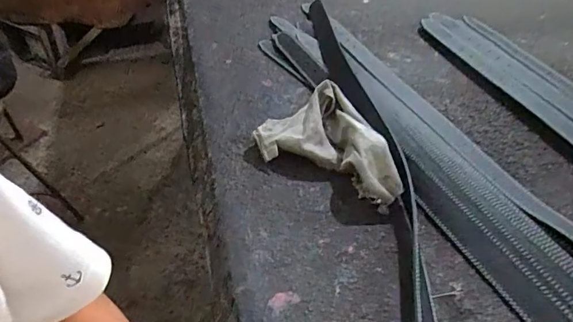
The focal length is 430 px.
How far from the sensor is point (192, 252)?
154.2 cm

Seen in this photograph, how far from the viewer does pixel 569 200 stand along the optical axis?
482mm

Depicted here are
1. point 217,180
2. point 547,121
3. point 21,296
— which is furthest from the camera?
point 547,121

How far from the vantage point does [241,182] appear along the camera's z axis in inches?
19.40

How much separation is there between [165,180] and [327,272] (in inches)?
63.72

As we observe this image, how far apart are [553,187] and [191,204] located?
1444mm

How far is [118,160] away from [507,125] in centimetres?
198.4

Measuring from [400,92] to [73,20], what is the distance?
2519mm

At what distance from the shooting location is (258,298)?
0.375 m

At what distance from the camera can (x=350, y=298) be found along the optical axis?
37.9cm

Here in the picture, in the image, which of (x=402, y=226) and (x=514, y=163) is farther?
(x=514, y=163)

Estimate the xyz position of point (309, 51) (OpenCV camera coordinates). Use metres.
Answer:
(0.038, -0.184, 0.717)

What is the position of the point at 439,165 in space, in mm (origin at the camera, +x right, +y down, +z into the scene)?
(174, 5, 484)

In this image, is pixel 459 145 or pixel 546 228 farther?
pixel 459 145

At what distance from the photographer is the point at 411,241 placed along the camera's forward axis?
425mm

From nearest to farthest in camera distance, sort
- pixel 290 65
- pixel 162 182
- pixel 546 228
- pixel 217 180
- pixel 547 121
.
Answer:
1. pixel 546 228
2. pixel 217 180
3. pixel 547 121
4. pixel 290 65
5. pixel 162 182

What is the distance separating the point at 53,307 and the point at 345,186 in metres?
0.316

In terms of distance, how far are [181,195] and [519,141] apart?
1473 millimetres

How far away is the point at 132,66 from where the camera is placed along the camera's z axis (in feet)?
8.460

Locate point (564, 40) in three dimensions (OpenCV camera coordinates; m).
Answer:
(0.521, -0.226, 0.798)

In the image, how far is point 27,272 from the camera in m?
0.241

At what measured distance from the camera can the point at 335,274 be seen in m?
0.399

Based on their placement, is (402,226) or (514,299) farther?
(402,226)
